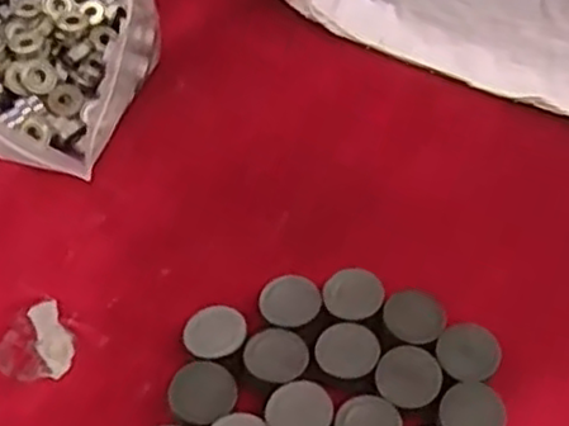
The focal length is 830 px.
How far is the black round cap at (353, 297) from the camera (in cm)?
45.4
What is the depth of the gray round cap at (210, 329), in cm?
43.7
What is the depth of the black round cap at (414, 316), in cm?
45.0
